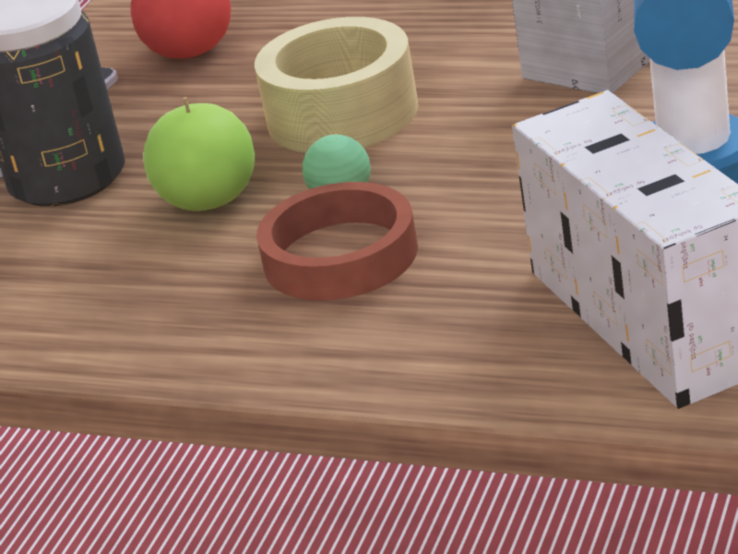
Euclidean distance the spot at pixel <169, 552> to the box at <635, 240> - 1.25 m
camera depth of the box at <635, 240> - 0.98 m
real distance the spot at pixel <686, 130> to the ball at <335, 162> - 0.22 m
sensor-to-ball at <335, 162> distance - 1.21 m
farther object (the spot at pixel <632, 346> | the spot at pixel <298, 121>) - the spot at pixel <298, 121>
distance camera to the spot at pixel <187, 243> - 1.22 m
